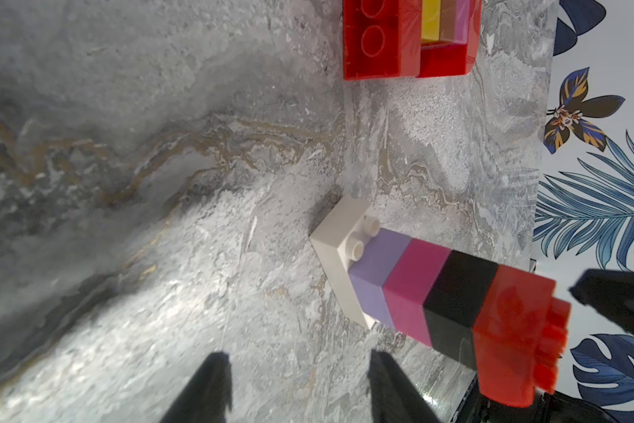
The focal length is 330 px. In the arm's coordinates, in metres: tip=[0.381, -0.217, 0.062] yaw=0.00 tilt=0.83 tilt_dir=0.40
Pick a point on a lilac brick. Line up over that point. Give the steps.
Lilac brick: pixel (372, 270)
Spot straight below the gripper: (213, 305)
Offset right in the picture ≈ 0.068 m
Offset up in the picture ≈ 0.002 m
Picture right, in the arm's axes = (cos(yaw), sin(yaw)) = (cos(0.00), sin(0.00)) = (1.000, 0.000)
Picture up, in the arm's axes = (-sin(yaw), cos(yaw)) = (0.000, 1.000)
Move = offset right × picture right + offset up × picture up = 0.068 × (1.000, 0.000) + 0.002 × (0.000, 1.000) = (0.068, 0.002) m
Goal = tip + move = (0.381, -0.217) + (0.068, 0.002) = (0.449, -0.215) m
Distance to move = √(0.068² + 0.002²) = 0.068 m
Already lined up (within 0.02 m)? 0.068 ≥ 0.02, so no
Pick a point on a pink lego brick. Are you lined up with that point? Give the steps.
Pink lego brick: pixel (417, 270)
Spot straight below the gripper: (213, 305)
Offset right in the picture ≈ 0.076 m
Offset up in the picture ≈ 0.005 m
Picture right, in the arm's axes = (cos(yaw), sin(yaw)) = (cos(0.00), sin(0.00)) = (1.000, 0.000)
Picture up, in the arm's axes = (-sin(yaw), cos(yaw)) = (0.000, 1.000)
Move = offset right × picture right + offset up × picture up = 0.076 × (1.000, 0.000) + 0.005 × (0.000, 1.000) = (0.076, 0.005) m
Goal = tip + move = (0.381, -0.217) + (0.076, 0.005) = (0.457, -0.212) m
Distance to move = √(0.076² + 0.005²) = 0.076 m
Lined up (within 0.02 m)? 0.076 ≥ 0.02, so no
